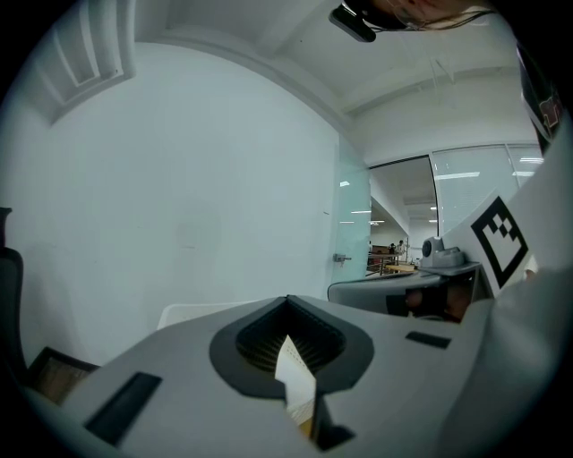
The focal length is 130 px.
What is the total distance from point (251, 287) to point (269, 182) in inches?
27.94

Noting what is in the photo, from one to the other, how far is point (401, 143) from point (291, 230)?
2100 millimetres

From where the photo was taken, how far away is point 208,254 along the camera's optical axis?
2.196 ft

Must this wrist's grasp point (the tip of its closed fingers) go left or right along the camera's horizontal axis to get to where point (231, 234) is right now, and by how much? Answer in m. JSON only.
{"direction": "left", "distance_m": 0.327}

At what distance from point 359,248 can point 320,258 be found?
0.680 meters

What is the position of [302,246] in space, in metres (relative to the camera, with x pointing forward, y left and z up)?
(1.083, -0.125, -0.141)

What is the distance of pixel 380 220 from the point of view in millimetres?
3656

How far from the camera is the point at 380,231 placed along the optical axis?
13.374ft

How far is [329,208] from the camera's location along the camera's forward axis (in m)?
1.289

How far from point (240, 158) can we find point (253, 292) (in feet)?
2.842

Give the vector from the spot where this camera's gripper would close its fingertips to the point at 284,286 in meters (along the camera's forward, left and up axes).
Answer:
(0.868, 0.027, -0.385)

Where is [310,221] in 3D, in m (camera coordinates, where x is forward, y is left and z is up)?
(1.134, -0.200, 0.066)

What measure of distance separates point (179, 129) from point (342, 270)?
1.735 metres

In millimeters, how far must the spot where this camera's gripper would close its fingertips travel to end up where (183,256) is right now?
728

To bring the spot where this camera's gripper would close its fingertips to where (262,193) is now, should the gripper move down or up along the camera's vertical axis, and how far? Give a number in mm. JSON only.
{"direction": "up", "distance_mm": 287}

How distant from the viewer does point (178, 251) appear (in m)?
0.576

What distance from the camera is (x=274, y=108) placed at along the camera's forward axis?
887mm

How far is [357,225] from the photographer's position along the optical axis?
1522mm

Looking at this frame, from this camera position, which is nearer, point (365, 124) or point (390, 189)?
point (365, 124)

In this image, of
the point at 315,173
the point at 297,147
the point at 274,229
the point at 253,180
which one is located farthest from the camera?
the point at 315,173

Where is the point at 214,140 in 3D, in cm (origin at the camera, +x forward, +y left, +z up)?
(65.6, 42.5, 52.1)

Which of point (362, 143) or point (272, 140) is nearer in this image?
point (272, 140)

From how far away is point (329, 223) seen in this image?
129.3cm

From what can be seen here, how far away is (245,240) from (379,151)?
2.288 metres

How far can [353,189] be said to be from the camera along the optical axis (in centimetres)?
146.9

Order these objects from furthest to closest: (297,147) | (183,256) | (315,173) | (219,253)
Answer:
1. (315,173)
2. (297,147)
3. (219,253)
4. (183,256)

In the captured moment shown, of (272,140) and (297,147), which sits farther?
(297,147)
